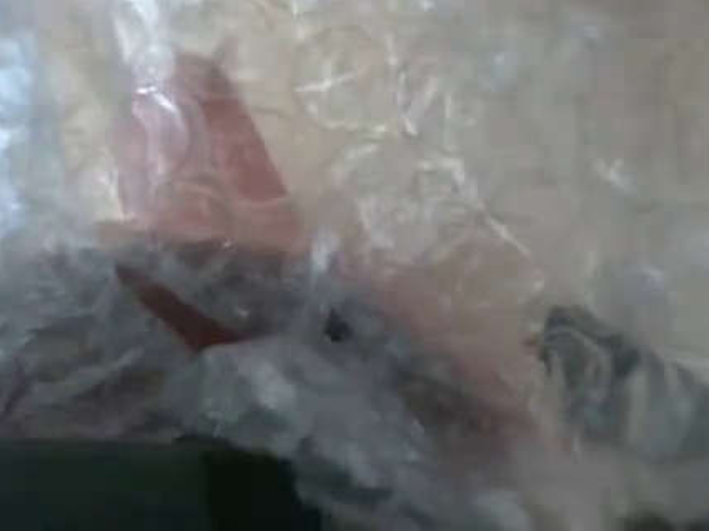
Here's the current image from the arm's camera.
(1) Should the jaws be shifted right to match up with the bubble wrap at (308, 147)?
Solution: no
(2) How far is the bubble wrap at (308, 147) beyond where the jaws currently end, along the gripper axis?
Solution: 0.060m
